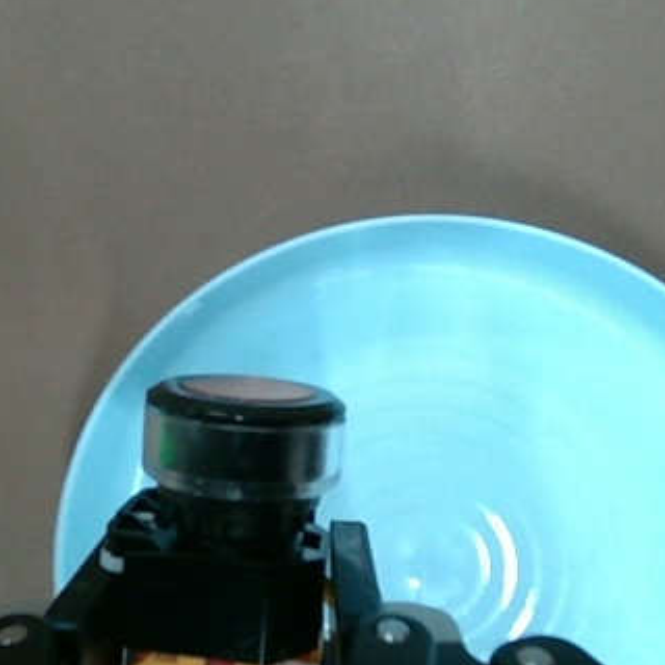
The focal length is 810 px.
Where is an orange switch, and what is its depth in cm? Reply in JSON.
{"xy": [240, 460], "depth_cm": 13.3}
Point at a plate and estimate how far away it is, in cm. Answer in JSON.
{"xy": [612, 472], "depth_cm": 19.4}
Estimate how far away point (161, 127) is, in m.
0.204
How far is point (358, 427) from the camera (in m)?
0.201
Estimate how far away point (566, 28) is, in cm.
19.0
